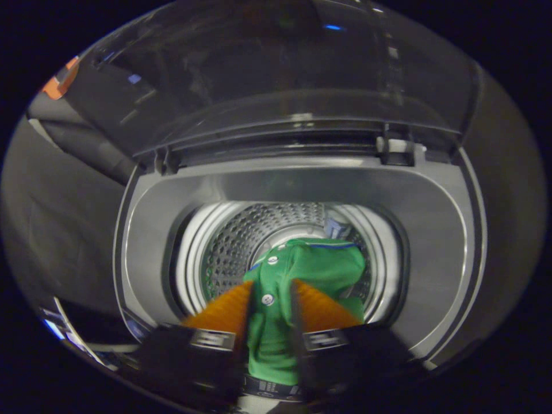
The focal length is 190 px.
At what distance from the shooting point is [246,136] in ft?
0.515

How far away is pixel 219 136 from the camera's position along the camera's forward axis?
0.160 m

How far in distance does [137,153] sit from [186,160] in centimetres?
8.3

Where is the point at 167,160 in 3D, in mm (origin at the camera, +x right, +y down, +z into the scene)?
(-121, -59, 174)

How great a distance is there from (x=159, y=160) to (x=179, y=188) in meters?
0.047

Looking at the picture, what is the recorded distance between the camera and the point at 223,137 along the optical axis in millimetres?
161

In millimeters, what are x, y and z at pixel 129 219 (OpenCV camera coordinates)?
(-185, 17, 178)

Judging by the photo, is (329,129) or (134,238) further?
(134,238)

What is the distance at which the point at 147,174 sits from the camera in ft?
0.639

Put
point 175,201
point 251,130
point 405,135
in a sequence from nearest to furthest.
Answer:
point 405,135
point 251,130
point 175,201

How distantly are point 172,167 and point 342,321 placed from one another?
22.1cm

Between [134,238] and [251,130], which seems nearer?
[251,130]

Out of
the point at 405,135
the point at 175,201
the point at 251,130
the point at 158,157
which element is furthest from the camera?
the point at 175,201

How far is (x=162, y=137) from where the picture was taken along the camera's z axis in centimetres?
16.3

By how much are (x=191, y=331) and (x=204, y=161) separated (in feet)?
0.569

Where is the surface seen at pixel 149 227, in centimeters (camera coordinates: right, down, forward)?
(-16.6, 3.0, 20.0)

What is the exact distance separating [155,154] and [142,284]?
18.4cm

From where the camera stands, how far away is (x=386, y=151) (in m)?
0.120

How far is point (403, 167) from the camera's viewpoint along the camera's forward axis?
115 millimetres

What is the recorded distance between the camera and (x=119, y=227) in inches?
6.75

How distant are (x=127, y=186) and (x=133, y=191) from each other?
15mm

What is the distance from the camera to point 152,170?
0.200 meters

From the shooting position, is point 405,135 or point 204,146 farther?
point 204,146
